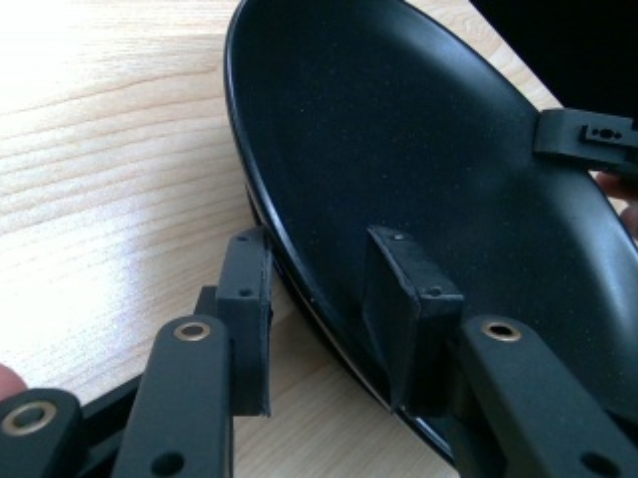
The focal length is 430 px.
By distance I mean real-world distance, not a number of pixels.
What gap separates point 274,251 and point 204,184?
84mm

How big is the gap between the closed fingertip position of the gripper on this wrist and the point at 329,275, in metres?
0.008

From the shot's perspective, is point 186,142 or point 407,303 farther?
point 186,142

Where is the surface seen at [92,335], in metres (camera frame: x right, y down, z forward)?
(-0.067, 0.028, 0.122)

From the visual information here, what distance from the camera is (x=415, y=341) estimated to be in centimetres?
7.8

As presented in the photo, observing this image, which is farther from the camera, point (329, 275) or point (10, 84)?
point (10, 84)

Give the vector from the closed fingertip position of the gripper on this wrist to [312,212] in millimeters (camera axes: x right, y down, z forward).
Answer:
(-2, -16, 29)

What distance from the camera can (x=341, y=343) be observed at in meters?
0.094

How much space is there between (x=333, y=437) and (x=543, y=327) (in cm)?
10.3

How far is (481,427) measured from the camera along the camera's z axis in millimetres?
70

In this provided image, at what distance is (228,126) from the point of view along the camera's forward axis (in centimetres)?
18.9

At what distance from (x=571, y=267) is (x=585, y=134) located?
0.066 meters

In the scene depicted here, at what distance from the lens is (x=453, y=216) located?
0.659 ft

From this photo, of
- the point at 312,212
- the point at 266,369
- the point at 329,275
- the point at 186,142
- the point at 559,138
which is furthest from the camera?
the point at 559,138

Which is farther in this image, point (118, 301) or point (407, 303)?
point (118, 301)

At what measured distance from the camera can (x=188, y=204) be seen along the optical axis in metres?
0.160

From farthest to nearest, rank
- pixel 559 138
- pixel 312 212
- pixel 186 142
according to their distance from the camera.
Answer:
pixel 559 138 → pixel 186 142 → pixel 312 212

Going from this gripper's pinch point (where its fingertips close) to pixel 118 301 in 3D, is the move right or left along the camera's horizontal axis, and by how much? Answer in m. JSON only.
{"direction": "left", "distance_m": 0.062}

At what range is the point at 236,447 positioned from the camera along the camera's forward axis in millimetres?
128

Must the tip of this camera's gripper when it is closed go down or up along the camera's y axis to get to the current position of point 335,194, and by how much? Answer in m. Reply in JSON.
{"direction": "up", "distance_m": 0.025}

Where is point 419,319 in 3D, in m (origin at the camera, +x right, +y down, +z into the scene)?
(0.017, 0.014, 0.076)

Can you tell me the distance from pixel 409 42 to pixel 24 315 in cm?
20.2

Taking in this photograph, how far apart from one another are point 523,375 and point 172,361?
0.050 m

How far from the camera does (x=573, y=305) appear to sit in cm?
20.0

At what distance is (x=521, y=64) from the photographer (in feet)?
1.362

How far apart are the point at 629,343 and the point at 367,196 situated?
0.129 meters

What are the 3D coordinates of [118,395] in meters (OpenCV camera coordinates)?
(-0.032, 0.025, 0.066)
